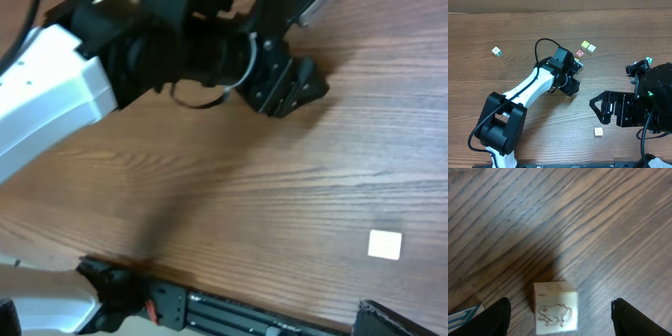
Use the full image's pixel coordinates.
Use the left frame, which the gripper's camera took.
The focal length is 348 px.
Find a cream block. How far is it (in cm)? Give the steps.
Pixel: (385, 245)
Opposite edges: (382, 258), (385, 231)
Size in the image = √((385 - 382)² + (258 - 231)²) = 27 px
Real size ≈ 3.0 cm
Depth = focal length · real size / size in the image = 348 · 3.0 / 27 = 38.7 cm
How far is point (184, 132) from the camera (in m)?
0.570
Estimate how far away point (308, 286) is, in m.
0.459
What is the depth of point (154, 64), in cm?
26.8
